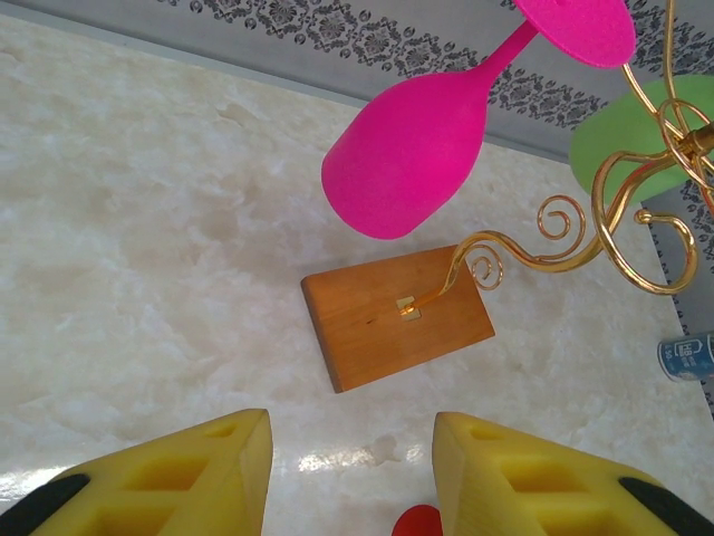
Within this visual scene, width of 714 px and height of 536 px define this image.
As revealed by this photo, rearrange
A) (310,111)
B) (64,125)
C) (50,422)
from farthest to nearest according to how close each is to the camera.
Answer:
(310,111), (64,125), (50,422)

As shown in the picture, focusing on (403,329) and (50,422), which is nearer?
(50,422)

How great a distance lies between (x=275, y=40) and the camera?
1.723ft

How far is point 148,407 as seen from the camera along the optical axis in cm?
36.4

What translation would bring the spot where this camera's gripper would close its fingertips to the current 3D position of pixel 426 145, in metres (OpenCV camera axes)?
(0.040, -0.101, 0.141)

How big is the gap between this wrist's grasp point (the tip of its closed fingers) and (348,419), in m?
0.36

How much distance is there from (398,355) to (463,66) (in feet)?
1.30

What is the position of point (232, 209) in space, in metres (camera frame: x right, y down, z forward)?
(-0.122, -0.065, 0.459)

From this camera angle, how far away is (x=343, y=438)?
0.42 meters

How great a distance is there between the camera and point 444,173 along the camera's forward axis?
0.806 ft

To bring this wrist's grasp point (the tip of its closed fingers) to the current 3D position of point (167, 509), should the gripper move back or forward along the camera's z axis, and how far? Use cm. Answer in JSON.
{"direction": "back", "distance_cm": 3.6}

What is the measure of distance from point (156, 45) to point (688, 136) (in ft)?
1.71

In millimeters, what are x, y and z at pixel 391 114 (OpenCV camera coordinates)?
(23, -86, 240)

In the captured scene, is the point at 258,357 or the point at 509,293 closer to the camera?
the point at 258,357

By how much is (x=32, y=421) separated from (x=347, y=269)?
0.977ft

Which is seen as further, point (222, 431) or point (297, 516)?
point (297, 516)

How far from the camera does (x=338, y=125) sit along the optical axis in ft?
1.84

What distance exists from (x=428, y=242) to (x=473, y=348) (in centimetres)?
14.1

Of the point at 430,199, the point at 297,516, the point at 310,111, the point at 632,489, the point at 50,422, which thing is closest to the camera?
the point at 632,489

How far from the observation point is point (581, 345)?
607 mm

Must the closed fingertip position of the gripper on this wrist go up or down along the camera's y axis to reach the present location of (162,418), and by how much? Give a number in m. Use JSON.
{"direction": "down", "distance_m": 0.088}

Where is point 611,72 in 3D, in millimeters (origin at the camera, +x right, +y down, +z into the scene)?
(369, -280, 610)

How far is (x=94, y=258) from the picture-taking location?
0.39m

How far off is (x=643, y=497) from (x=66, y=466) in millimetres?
388

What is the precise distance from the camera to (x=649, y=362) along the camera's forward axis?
65.6 centimetres

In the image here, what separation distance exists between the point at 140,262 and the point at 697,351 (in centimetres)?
73.6

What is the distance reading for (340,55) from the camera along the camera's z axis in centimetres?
55.2
